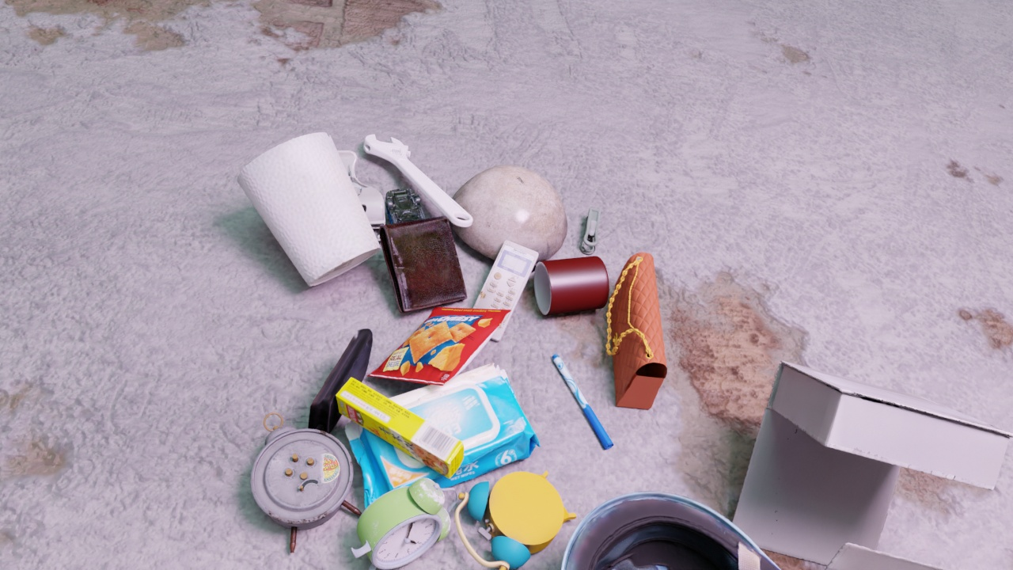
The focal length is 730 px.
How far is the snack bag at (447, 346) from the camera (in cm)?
89.0
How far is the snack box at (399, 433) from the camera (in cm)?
77.0
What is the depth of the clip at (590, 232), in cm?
108.9
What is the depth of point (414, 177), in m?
1.065
